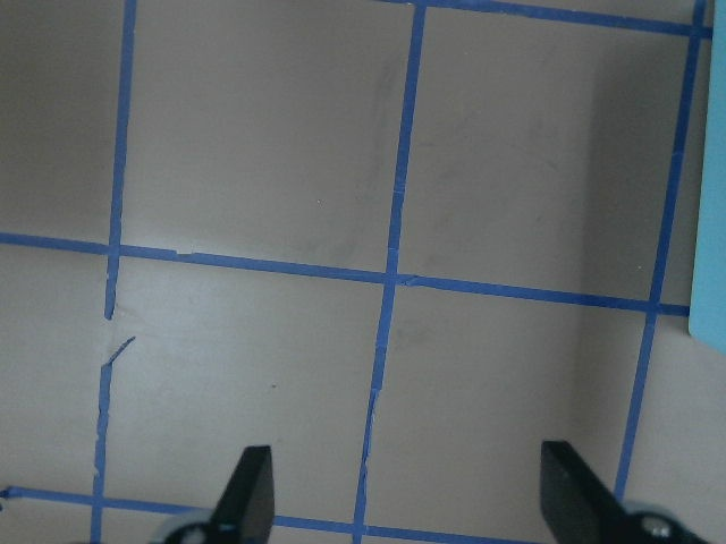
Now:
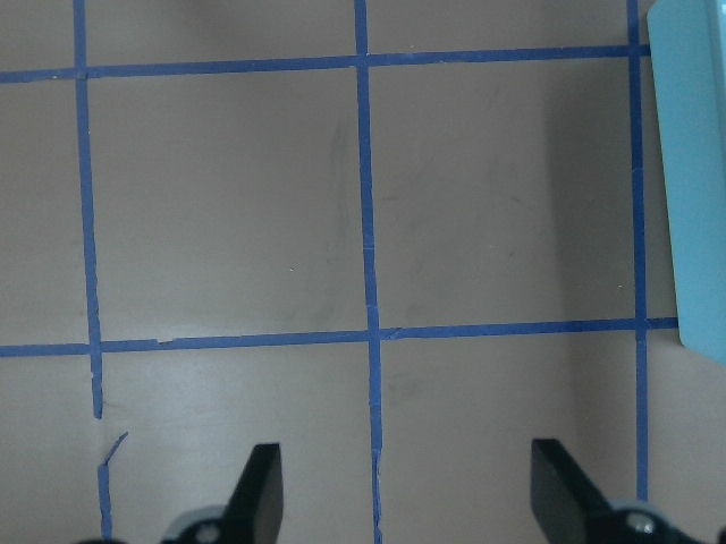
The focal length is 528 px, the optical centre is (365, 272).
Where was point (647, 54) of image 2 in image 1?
[708, 38]
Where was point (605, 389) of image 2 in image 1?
[606, 365]
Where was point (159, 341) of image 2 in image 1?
[178, 253]
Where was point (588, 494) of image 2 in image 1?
on the gripper
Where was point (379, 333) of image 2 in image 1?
[396, 278]
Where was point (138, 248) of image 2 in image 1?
[170, 157]
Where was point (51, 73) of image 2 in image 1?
out of view
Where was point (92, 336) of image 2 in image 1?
[112, 237]
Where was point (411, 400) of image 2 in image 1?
[416, 347]
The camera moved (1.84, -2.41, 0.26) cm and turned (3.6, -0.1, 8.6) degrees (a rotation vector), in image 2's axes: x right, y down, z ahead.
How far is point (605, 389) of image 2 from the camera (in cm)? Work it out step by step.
Match in image 1: (606, 365)
Lens distortion: small
Corrected for the turn = (606, 365) rotated by (-3.6, 0.1, -8.6) degrees = (624, 362)
Shift in y = 362 - 389 = -27 px
Pixels from centre = 362 - 272 = 90 px
Depth = (focal length * move down - pixels from centre * move ahead) / shift = (528 * (-2.41) - 90 * 0.26) / (-27) = (-1272.48 - 23.4) / (-27) = -1295.88 / (-27) = 48.0 cm
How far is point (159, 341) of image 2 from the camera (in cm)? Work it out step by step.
Match in image 1: (178, 253)
Lens distortion: small
Corrected for the turn = (178, 253) rotated by (-3.6, 0.1, -8.6) degrees = (181, 314)
Shift in y = 314 - 341 = -27 px
Pixels from centre = 314 - 272 = 42 px
Depth = (focal length * move down - pixels from centre * move ahead) / shift = (528 * (-2.41) - 42 * 0.26) / (-27) = (-1272.48 - 10.92) / (-27) = -1283.4 / (-27) = 47.5 cm
